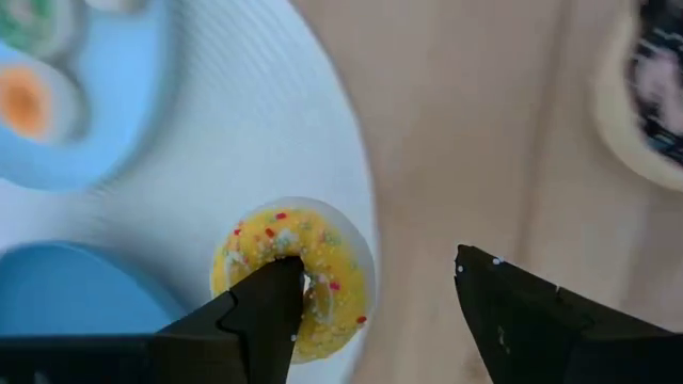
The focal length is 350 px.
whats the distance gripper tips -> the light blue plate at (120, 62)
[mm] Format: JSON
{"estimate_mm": 193}
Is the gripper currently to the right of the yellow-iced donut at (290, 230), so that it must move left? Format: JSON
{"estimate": true}
